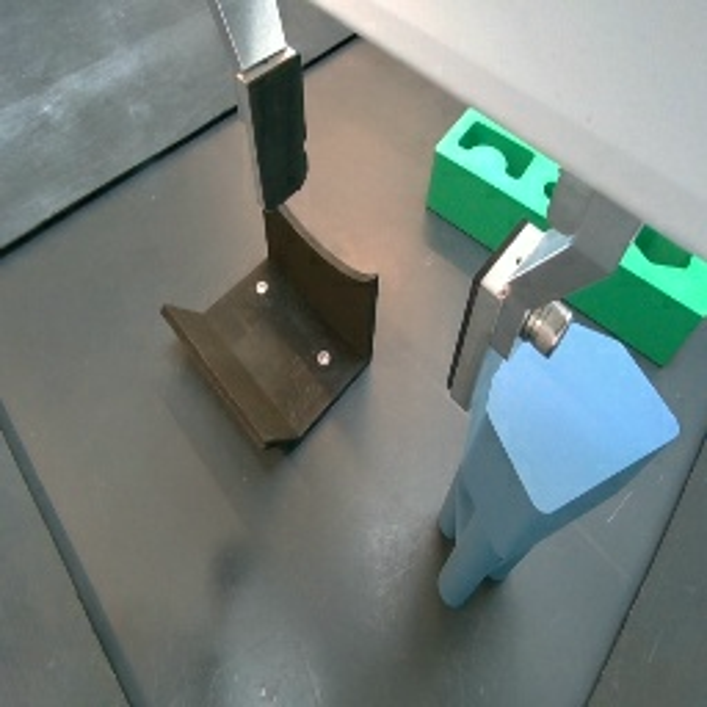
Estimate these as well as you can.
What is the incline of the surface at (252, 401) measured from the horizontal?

50°

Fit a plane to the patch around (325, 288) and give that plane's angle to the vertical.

1°

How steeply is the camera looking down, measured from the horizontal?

55°

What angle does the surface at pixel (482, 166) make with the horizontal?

1°

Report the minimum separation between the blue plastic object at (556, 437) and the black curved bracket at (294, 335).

10 cm

